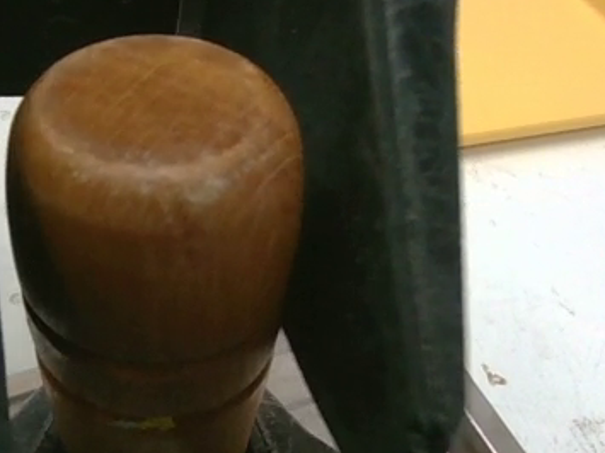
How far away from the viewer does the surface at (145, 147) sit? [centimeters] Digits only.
6
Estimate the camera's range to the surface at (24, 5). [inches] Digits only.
4
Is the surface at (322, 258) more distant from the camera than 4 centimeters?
yep
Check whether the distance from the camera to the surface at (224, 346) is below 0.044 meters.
nope
